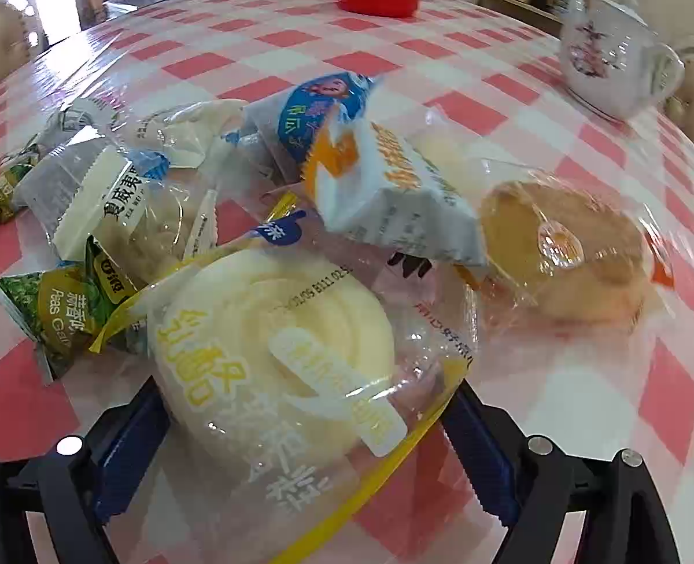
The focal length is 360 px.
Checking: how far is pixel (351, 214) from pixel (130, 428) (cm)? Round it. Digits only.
8
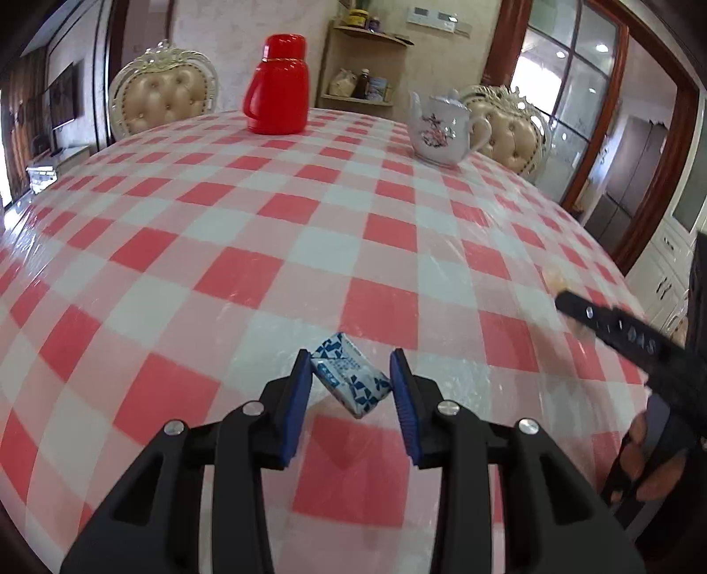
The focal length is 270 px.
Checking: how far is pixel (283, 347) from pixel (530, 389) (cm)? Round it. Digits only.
18
